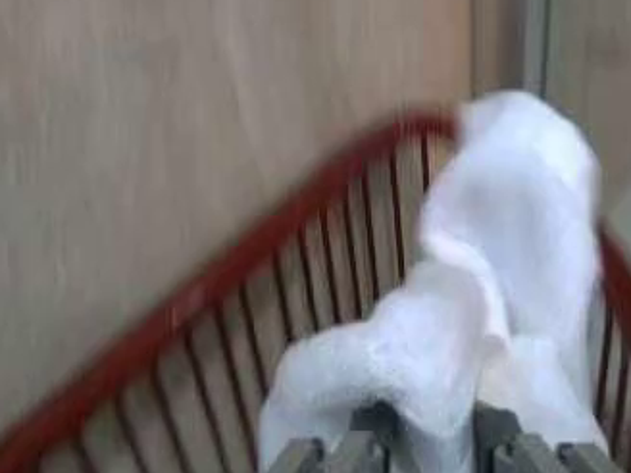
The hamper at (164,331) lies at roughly eleven inches from the camera.
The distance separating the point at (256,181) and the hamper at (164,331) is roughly three inches.
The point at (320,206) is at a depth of thirteen inches.
